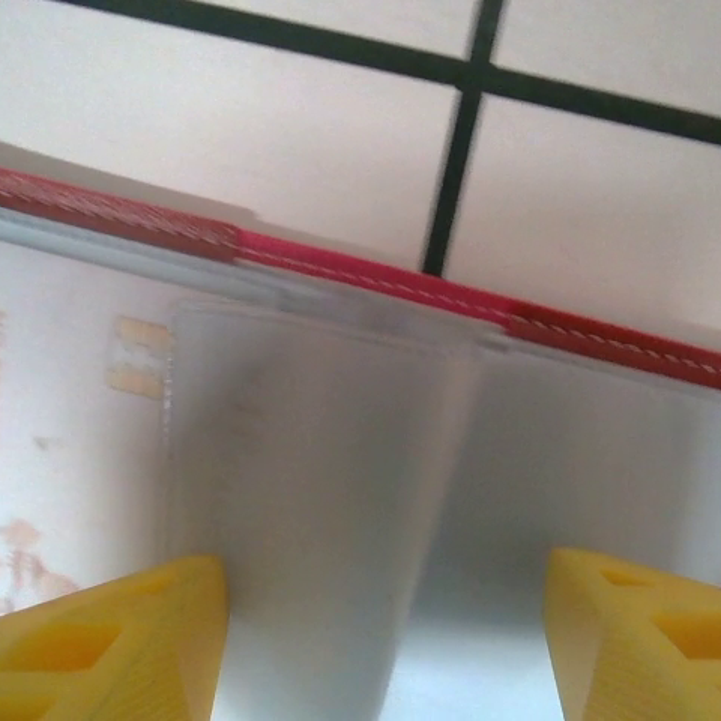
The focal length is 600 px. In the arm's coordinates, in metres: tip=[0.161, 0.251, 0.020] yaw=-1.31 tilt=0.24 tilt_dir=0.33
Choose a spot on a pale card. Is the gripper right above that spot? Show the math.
Pale card: pixel (39, 437)
Spot straight below the gripper: (383, 575)
Error right in the picture ≈ -0.052 m
Error up in the picture ≈ 0.024 m
Picture right, in the arm's axes = (cos(yaw), sin(yaw)) = (cos(-1.31), sin(-1.31)) = (0.258, -0.966)
Picture up, in the arm's axes = (-sin(yaw), cos(yaw)) = (0.966, 0.258)
Move = error right × picture right + error up × picture up = -0.052 × (0.258, -0.966) + 0.024 × (0.966, 0.258) = (0.010, 0.056) m
New position = tip + move = (0.161, 0.251) + (0.010, 0.056) = (0.171, 0.307) m
Distance to move = √(0.010² + 0.056²) = 0.057 m
Lined up (within 0.02 m)? 0.057 ≥ 0.02, so no
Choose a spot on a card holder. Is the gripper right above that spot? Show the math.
Card holder: pixel (338, 317)
Spot straight below the gripper: (383, 575)
Error right in the picture ≈ -0.006 m
Error up in the picture ≈ 0.042 m
Picture right, in the arm's axes = (cos(yaw), sin(yaw)) = (cos(-1.31), sin(-1.31)) = (0.258, -0.966)
Picture up, in the arm's axes = (-sin(yaw), cos(yaw)) = (0.966, 0.258)
Move = error right × picture right + error up × picture up = -0.006 × (0.258, -0.966) + 0.042 × (0.966, 0.258) = (0.039, 0.017) m
New position = tip + move = (0.161, 0.251) + (0.039, 0.017) = (0.200, 0.268) m
Distance to move = √(0.039² + 0.017²) = 0.043 m
Lined up (within 0.02 m)? 0.043 ≥ 0.02, so no
